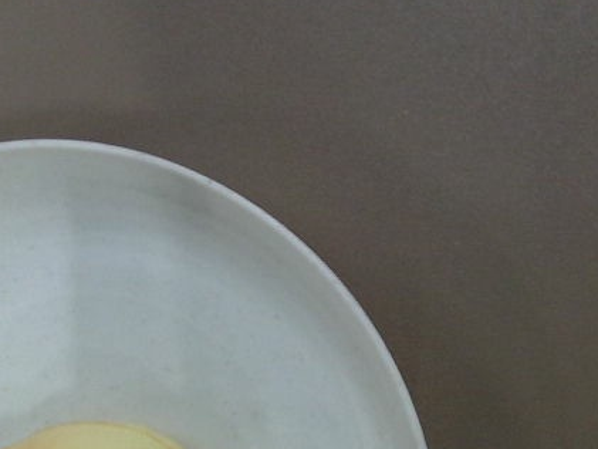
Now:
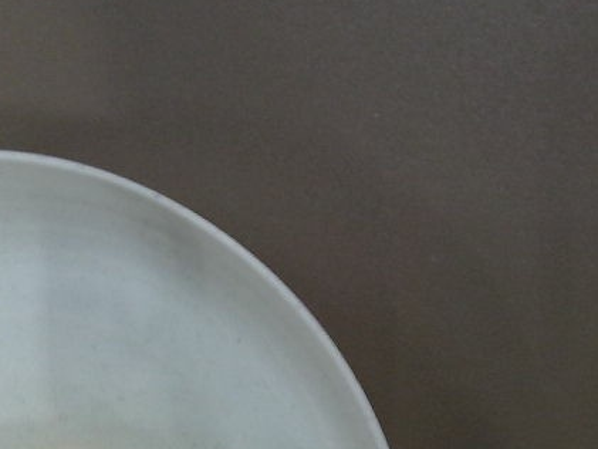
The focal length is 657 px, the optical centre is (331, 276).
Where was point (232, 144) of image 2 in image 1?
[273, 137]
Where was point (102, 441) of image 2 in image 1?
[150, 408]
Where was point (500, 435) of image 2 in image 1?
[516, 407]
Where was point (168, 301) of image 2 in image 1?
[212, 280]
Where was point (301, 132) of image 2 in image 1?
[337, 127]
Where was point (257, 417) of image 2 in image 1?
[293, 387]
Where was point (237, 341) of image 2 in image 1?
[276, 317]
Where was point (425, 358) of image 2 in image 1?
[448, 335]
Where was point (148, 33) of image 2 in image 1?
[198, 35]
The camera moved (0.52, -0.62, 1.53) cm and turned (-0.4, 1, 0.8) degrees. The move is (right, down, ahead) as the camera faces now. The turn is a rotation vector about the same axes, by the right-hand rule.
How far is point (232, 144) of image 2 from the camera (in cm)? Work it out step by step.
In image 1: (273, 137)
Lens distortion: small
With the camera's turn undone = (273, 137) rotated by (0.4, -1, -0.8) degrees = (259, 133)
Parallax in x = 259 − 232 = 27 px
Pixels from centre = 259 − 331 = -72 px
Depth = (focal length × move right − pixels from centre × move ahead) / parallax = (657 × 0.52 − (-72) × 1.53) / 27 = (341.64 − (-110.16)) / 27 = 451.8 / 27 = 16.7 cm
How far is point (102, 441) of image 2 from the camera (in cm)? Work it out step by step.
In image 1: (150, 408)
Lens distortion: small
With the camera's turn undone = (150, 408) rotated by (0.4, -1, -0.8) degrees = (140, 406)
Parallax in x = 140 − 102 = 38 px
Pixels from centre = 140 − 331 = -191 px
Depth = (focal length × move right − pixels from centre × move ahead) / parallax = (657 × 0.52 − (-191) × 1.53) / 38 = (341.64 − (-292.23)) / 38 = 633.87 / 38 = 16.7 cm
